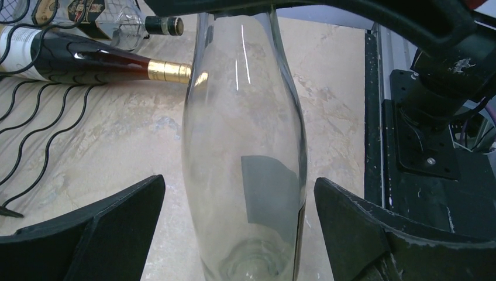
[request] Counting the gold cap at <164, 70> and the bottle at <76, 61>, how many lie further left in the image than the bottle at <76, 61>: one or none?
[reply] none
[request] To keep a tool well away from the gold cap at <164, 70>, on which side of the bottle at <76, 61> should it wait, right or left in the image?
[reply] left
